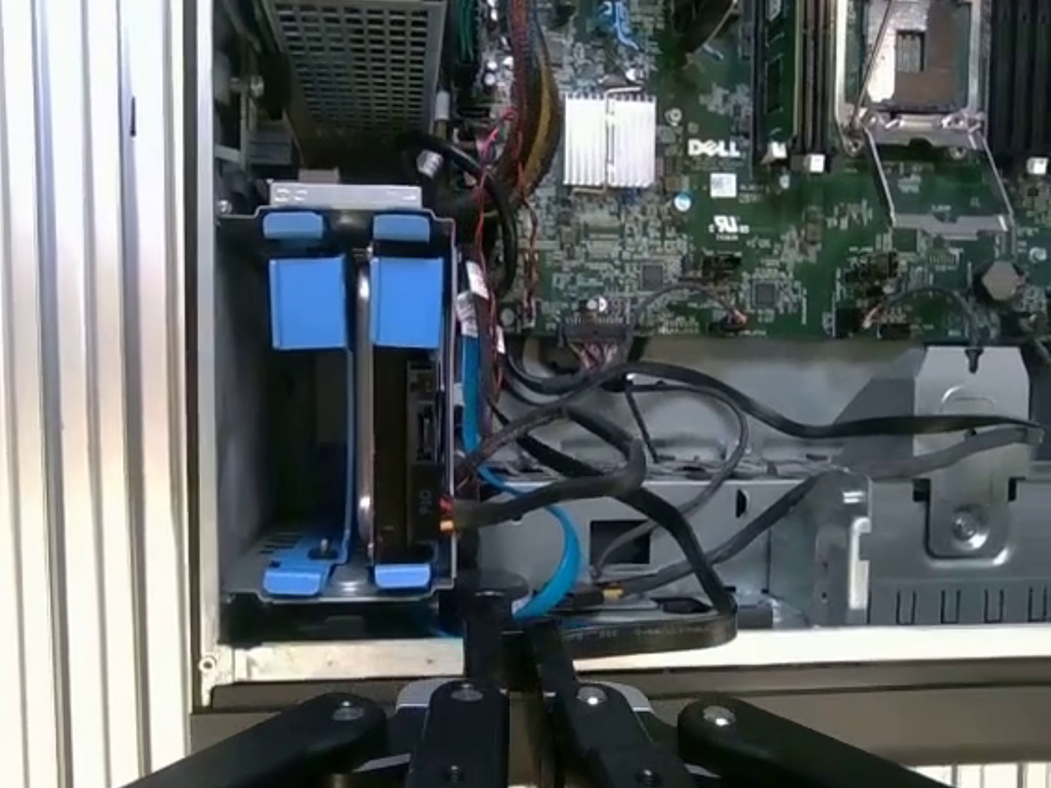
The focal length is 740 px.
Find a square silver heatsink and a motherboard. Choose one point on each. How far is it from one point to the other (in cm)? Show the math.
Square silver heatsink: at (609, 152), depth ≈ 35.2 cm
Motherboard: at (809, 142), depth ≈ 35.4 cm
Offset in the image plane ≈ 9.7 cm
Depth offset = 35.4 - 35.2 = 0.2 cm
Distance = √(offset in the image plane² + depth offset²) = √(9.7² + 0.2²) = 9.7 cm
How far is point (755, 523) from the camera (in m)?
0.28
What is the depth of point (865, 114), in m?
0.36
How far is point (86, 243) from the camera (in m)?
0.36
